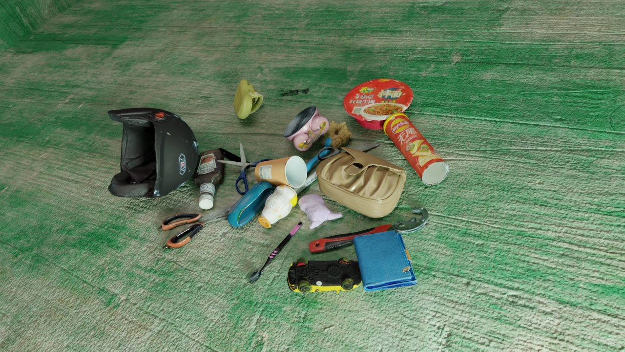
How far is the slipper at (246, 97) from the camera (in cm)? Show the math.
Opposite edges: (237, 85), (259, 107)
Actual size parallel to the image plane ≈ 9.8 cm
Apparent size = √((259 − 237)² + (107 − 85)²) = 31 px
Focal length ≈ 450 px
Depth = focal length × actual size / apparent size = 450 × 9.8 / 31 = 142.3 cm
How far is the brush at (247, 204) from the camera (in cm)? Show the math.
Opposite edges: (230, 224), (271, 184)
Actual size parallel to the image plane ≈ 13.9 cm
Apparent size = √((271 − 230)² + (224 − 184)²) = 57 px
Depth = focal length × actual size / apparent size = 450 × 13.9 / 57 = 109.7 cm
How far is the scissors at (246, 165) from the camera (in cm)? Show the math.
Opposite edges: (217, 161), (269, 159)
Actual size parallel to the image plane ≈ 14.1 cm
Apparent size = √((269 − 217)² + (161 − 159)²) = 52 px
Depth = focal length × actual size / apparent size = 450 × 14.1 / 52 = 122.0 cm
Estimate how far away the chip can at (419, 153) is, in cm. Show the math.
Opposite edges: (387, 117), (442, 181)
Actual size parallel to the image plane ≈ 20.6 cm
Apparent size = √((442 − 387)² + (181 − 117)²) = 84 px
Depth = focal length × actual size / apparent size = 450 × 20.6 / 84 = 110.4 cm
